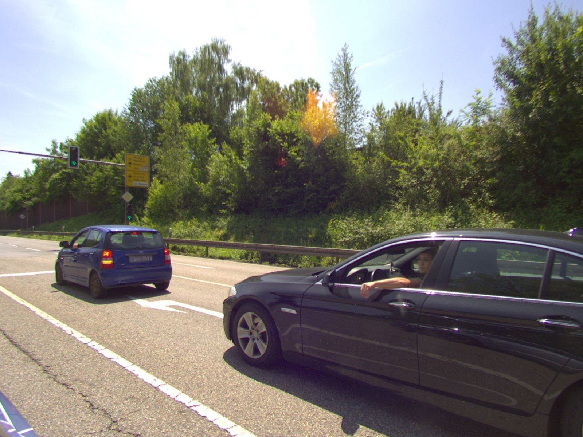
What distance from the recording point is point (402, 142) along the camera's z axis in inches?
762

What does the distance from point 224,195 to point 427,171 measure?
42.8 ft

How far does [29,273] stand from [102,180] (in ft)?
96.4

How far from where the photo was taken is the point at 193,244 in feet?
62.2

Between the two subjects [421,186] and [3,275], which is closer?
[3,275]

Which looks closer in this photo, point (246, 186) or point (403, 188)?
point (403, 188)

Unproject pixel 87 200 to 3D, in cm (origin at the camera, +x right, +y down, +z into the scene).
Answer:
(-2293, -203, 4042)

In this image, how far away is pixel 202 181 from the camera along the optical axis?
2773 cm

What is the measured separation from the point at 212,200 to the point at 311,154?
10.1m

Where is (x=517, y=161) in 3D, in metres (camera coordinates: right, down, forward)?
(7.67, -1.88, 12.47)

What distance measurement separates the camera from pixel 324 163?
18.7 meters

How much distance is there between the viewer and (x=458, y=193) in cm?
1486

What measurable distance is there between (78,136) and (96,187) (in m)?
15.5

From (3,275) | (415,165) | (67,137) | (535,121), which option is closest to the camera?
(3,275)

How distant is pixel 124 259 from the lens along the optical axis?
727 cm

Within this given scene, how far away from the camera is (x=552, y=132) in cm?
1212

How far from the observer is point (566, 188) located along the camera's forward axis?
11796 millimetres

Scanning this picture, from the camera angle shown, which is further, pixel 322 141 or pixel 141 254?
pixel 322 141

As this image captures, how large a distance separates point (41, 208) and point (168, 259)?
5315 centimetres

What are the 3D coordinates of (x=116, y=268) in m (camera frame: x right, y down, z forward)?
(-3.51, 0.97, 7.21)

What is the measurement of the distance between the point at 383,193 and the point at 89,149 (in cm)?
3932

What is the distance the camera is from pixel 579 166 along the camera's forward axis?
11.2 metres

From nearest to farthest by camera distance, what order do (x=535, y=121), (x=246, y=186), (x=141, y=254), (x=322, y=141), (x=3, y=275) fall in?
(x=141, y=254) → (x=3, y=275) → (x=535, y=121) → (x=322, y=141) → (x=246, y=186)
